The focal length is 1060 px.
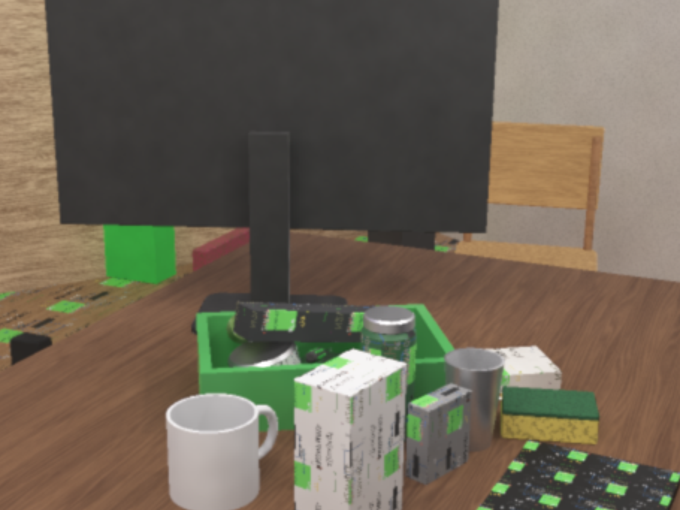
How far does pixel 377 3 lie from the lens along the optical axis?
142.4 cm

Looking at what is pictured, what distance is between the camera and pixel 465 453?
1132 millimetres

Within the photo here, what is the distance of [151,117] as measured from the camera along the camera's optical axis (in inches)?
58.32

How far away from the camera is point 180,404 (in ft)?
3.51

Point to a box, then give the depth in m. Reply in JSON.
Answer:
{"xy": [299, 322], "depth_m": 1.267}

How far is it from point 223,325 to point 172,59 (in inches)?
15.08

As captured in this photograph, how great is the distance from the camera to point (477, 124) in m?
1.46

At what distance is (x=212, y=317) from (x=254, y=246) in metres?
0.18

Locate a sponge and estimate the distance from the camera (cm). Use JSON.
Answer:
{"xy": [549, 415], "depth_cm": 117.7}

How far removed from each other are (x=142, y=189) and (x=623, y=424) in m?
0.73

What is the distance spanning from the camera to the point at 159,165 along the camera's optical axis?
1501 millimetres

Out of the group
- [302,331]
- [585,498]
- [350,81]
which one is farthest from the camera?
[350,81]

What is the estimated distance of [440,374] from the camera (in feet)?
3.99

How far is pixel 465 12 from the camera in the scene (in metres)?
1.42

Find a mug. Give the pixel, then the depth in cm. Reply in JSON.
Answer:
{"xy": [217, 456], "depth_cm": 101.3}

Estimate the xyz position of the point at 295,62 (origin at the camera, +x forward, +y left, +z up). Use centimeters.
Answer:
(145.1, 6.2, 26.5)

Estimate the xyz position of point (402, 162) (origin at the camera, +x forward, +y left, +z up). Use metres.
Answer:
(1.484, -0.088, 0.130)

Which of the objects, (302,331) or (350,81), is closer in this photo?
(302,331)

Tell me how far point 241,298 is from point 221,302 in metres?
0.04

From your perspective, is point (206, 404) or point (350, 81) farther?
point (350, 81)
